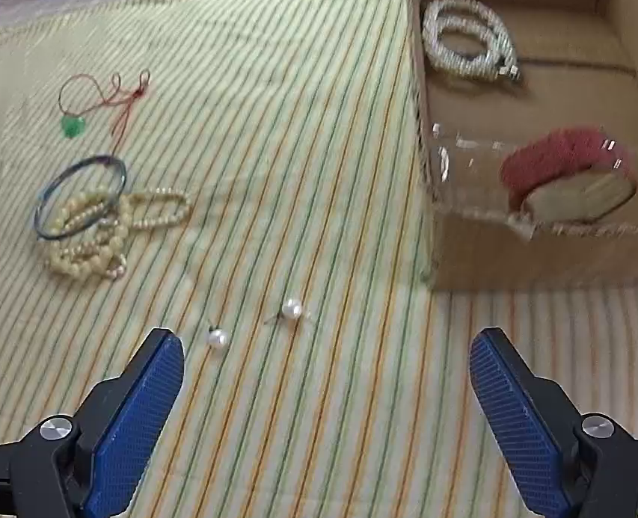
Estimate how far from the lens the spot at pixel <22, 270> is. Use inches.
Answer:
9.4in
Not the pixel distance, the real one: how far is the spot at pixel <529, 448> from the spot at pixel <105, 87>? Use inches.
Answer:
14.2in
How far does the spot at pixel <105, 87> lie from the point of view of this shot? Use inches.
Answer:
12.5in
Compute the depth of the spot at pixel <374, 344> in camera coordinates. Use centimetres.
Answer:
19.2cm
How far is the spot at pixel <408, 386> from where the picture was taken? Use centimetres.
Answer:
18.0cm
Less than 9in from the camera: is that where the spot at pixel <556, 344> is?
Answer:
yes
